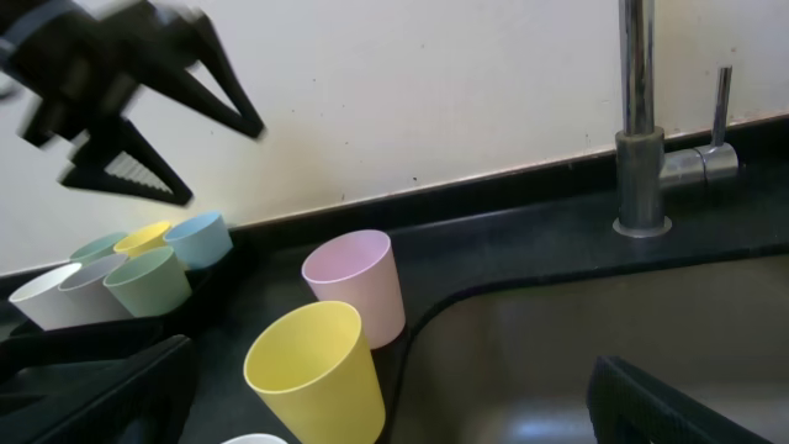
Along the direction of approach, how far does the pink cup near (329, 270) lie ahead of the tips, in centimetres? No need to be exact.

22

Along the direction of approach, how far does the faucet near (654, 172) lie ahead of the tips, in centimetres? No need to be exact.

27

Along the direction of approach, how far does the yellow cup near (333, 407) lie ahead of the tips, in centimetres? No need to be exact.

8

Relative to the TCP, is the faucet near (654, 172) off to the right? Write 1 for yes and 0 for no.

1

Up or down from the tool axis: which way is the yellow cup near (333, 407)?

down

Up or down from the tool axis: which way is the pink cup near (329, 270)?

down

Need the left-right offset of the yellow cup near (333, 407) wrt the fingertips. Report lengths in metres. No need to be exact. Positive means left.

+0.04

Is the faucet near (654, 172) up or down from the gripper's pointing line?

down

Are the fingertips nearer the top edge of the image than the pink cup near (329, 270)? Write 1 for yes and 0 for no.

0

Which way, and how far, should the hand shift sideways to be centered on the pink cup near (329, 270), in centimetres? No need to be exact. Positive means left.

+6

